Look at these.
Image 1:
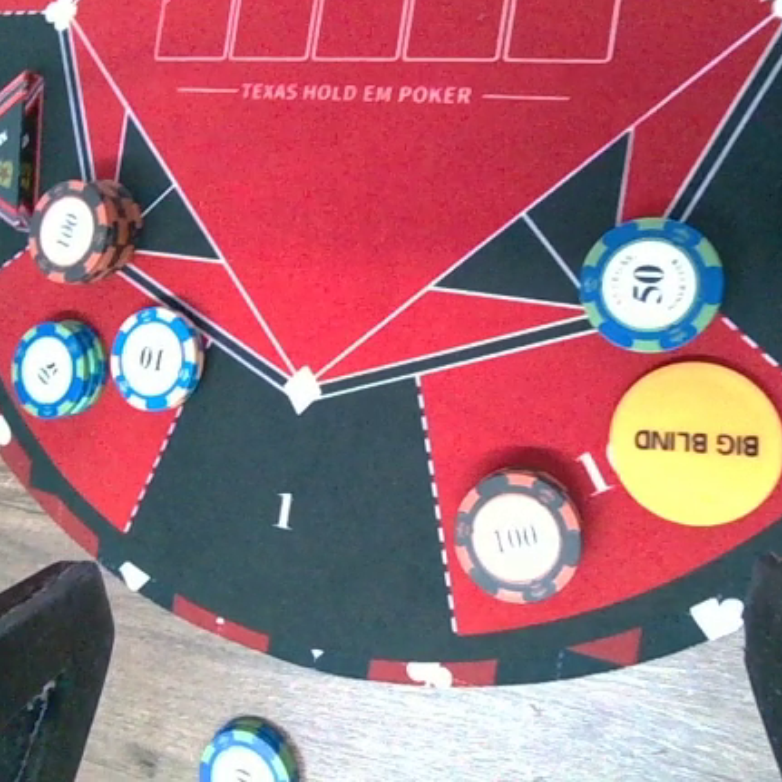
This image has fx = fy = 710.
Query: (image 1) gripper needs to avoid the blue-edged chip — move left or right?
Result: left
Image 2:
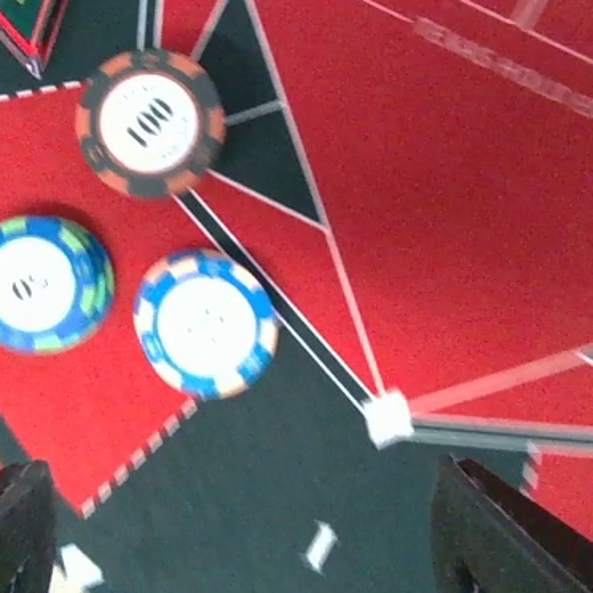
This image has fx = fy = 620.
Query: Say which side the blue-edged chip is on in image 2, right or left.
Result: left
